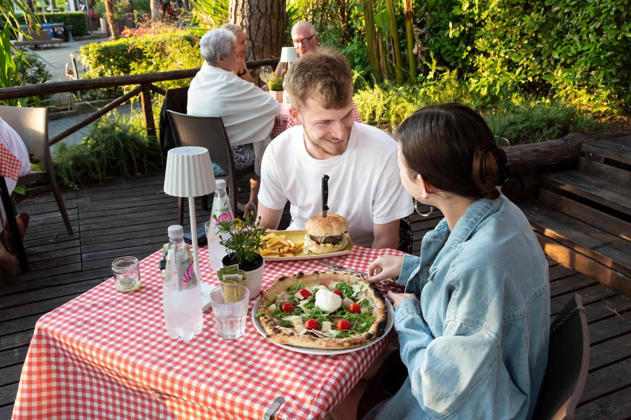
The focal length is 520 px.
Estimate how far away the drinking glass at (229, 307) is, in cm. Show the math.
Edges: (228, 282), (228, 339)
Actual size ≈ 16.3 cm
Apparent size = 339 - 282 = 57 px
Distance = focal length * actual size / apparent size = 520 * 16.3 / 57 = 148.7 cm
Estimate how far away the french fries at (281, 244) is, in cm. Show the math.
Edges: (262, 242), (301, 251)
Actual size ≈ 15.7 cm
Apparent size = sqrt((301 - 262)^2 + (251 - 242)^2) = 40 px
Distance = focal length * actual size / apparent size = 520 * 15.7 / 40 = 204.1 cm
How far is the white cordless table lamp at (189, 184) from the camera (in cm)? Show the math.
Edges: (198, 146), (198, 280)
Actual size ≈ 38.5 cm
Apparent size = 280 - 146 = 134 px
Distance = focal length * actual size / apparent size = 520 * 38.5 / 134 = 149.4 cm
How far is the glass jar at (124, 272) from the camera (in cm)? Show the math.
Edges: (126, 256), (126, 292)
Actual size ≈ 12.4 cm
Apparent size = 292 - 256 = 36 px
Distance = focal length * actual size / apparent size = 520 * 12.4 / 36 = 179.1 cm
